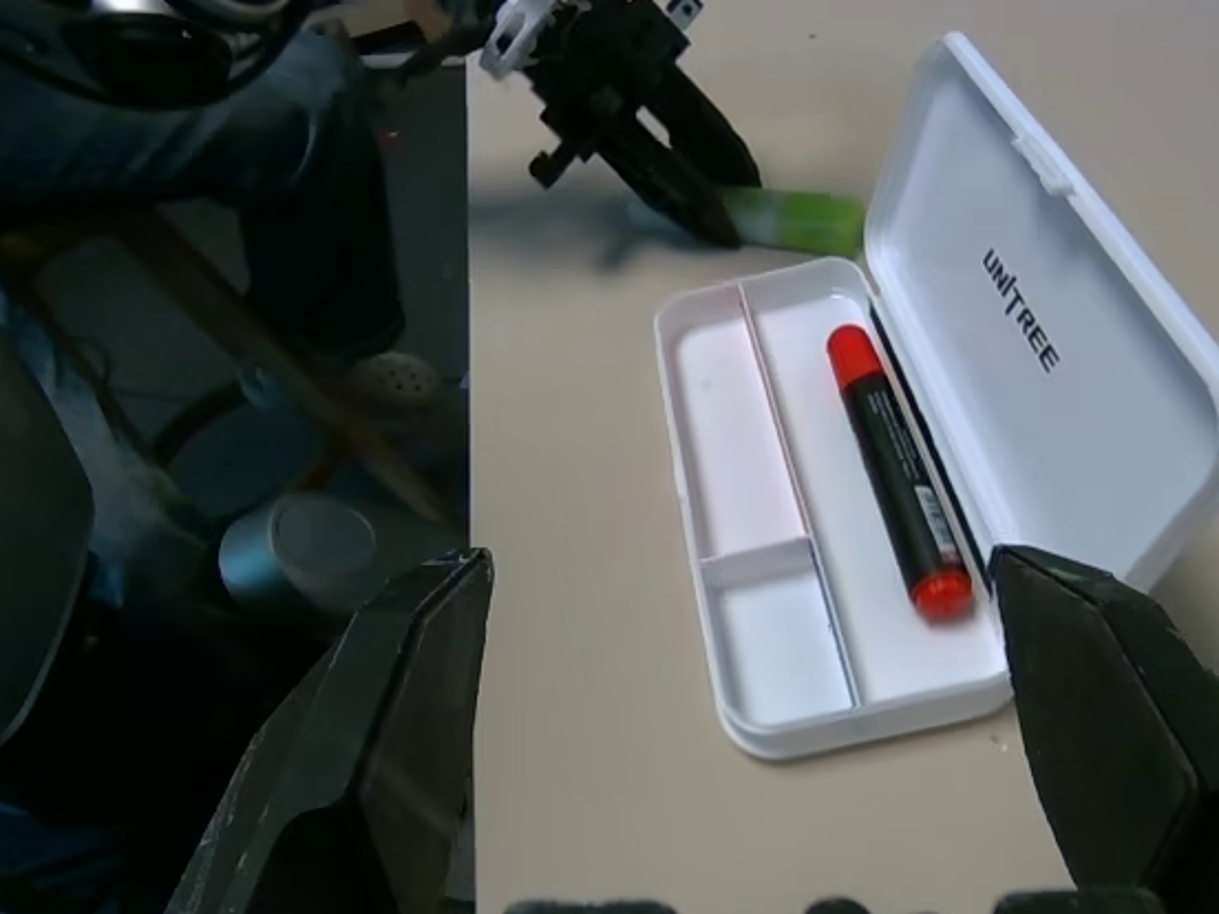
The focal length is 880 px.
(1) Find the true width of the red marker near (921,539). (in millimetres)
Solution: 18 mm
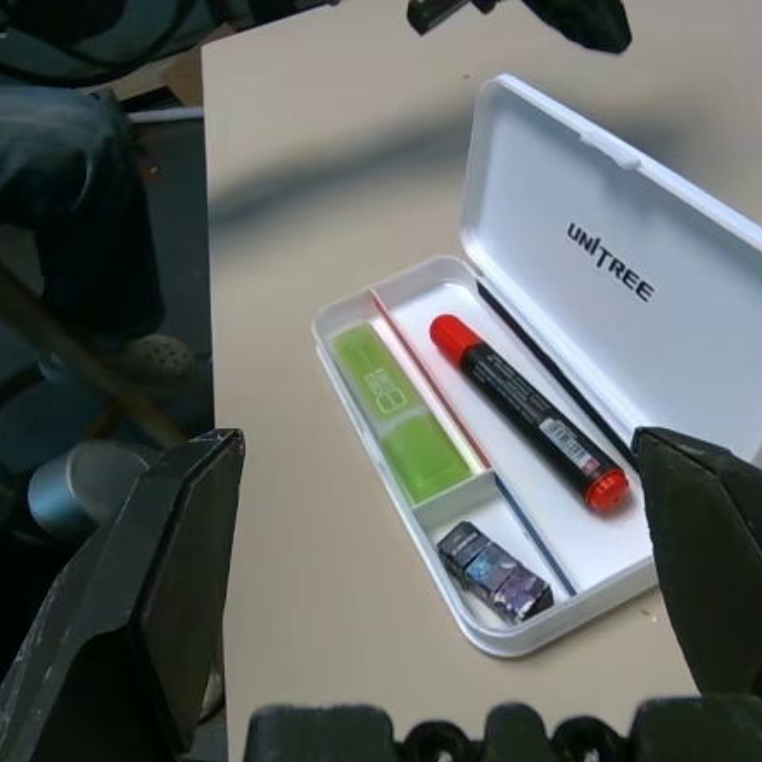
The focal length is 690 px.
(2) Find the true width of the green highlighter near (425,462). (in millimetres)
Solution: 26 mm
